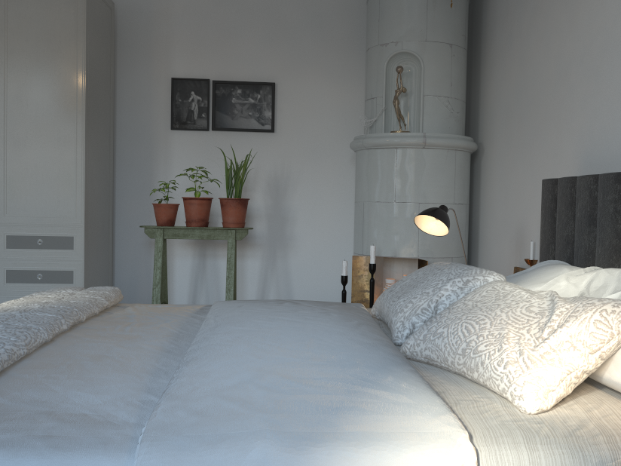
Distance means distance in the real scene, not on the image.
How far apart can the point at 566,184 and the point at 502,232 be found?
1229 millimetres

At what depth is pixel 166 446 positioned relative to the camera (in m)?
1.08

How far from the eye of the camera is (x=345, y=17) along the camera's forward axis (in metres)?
4.50

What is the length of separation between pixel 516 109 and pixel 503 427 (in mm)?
2604

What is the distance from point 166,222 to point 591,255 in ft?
8.28

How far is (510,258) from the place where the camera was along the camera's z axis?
3.53 meters

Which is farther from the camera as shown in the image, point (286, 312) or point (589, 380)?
point (286, 312)

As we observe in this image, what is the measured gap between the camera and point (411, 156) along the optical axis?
3786 mm

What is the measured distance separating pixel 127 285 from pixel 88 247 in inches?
28.1

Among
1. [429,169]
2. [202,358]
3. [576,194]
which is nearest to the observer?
[202,358]

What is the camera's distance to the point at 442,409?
1.21 metres

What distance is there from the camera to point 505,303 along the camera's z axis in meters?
1.56

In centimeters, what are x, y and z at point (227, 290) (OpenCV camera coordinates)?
(-49, 34, 397)

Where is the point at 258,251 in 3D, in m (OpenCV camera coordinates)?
(-0.35, 0.12, 4.55)

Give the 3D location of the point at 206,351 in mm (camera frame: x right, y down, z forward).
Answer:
(-233, 264, 1507)

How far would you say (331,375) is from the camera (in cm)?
133

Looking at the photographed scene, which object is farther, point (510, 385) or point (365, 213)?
point (365, 213)

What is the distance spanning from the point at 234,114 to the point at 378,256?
4.69ft

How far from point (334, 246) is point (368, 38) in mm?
1385

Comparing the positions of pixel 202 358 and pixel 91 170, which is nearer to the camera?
pixel 202 358

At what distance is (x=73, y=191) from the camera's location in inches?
148

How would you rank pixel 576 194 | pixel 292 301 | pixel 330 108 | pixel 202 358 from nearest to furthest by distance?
1. pixel 202 358
2. pixel 292 301
3. pixel 576 194
4. pixel 330 108

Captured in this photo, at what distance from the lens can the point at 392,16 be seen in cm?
386
